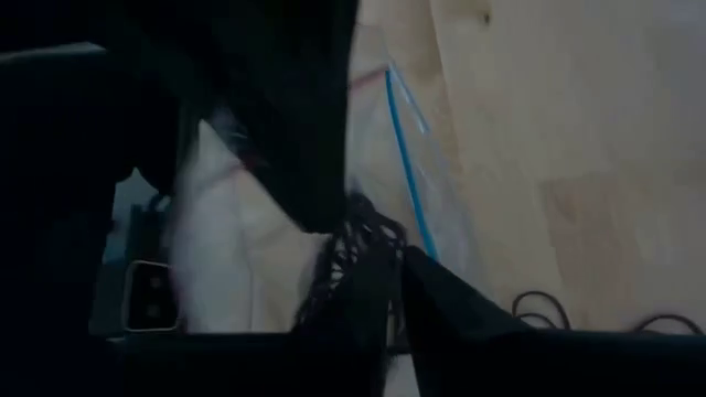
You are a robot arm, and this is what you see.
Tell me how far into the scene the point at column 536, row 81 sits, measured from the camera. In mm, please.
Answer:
240 millimeters.
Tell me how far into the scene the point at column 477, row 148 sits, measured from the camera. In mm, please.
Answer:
237 millimeters.
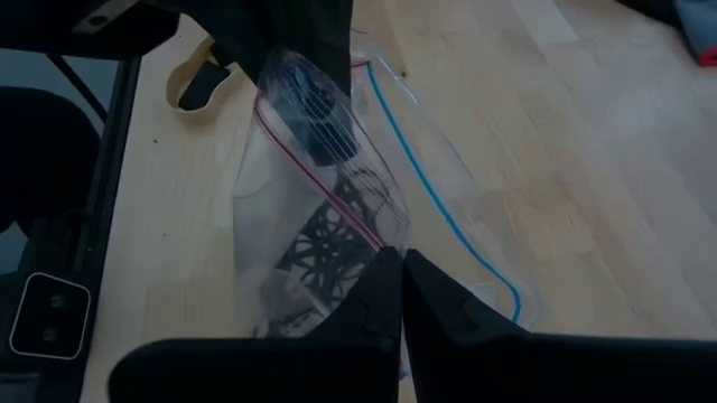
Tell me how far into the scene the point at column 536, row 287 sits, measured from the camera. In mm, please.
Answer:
231 millimeters.
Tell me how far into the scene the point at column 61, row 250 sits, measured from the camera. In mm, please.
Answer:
228 millimeters.
